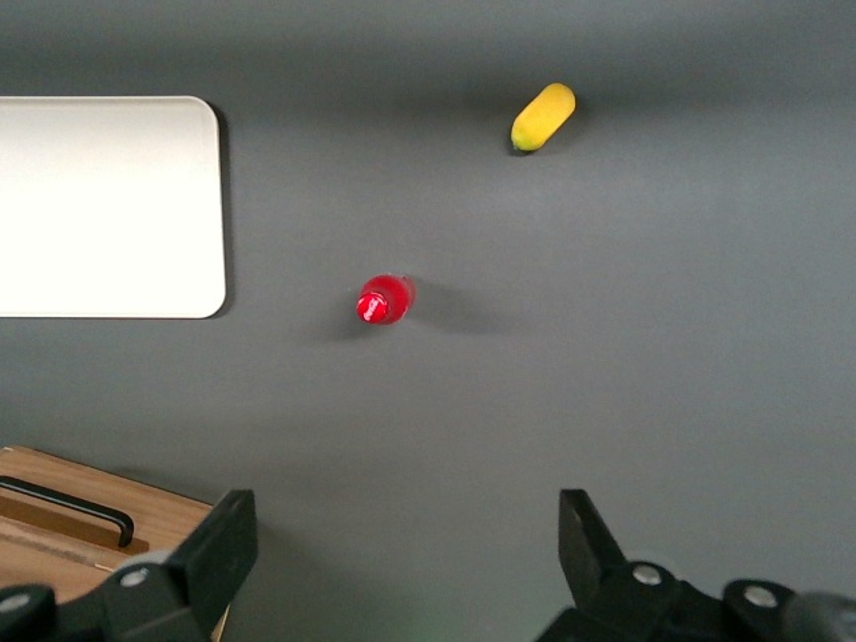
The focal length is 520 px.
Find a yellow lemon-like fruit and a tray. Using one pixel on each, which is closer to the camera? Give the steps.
Yellow lemon-like fruit: at (541, 115), depth ~ 56.8 cm
Tray: at (107, 207), depth ~ 63.5 cm
Comparison: 56.8 < 63.5
Closer: yellow lemon-like fruit
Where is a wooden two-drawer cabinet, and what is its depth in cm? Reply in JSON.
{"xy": [82, 507], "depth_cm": 54.9}
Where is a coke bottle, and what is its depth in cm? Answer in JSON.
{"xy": [384, 298], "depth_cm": 47.3}
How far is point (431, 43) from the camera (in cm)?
60.6
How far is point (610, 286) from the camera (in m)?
0.639
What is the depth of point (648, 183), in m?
0.623
